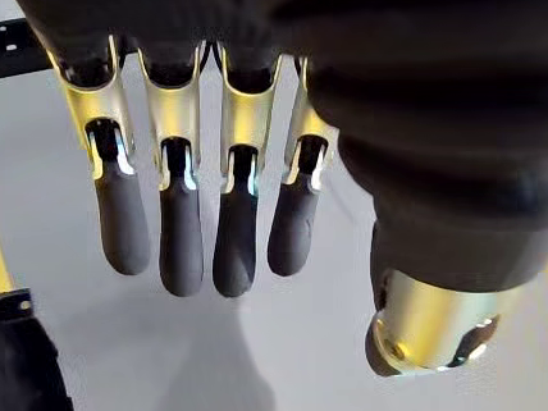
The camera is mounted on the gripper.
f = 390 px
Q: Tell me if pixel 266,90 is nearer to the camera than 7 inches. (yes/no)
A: yes
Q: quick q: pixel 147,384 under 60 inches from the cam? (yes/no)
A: yes
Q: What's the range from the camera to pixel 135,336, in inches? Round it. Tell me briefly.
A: Approximately 24 inches.
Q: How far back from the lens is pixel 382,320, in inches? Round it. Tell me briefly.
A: Depth: 6 inches.
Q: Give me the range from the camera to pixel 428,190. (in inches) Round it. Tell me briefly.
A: Its depth is about 3 inches.
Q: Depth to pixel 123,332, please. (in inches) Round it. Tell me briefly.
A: Roughly 24 inches from the viewpoint.
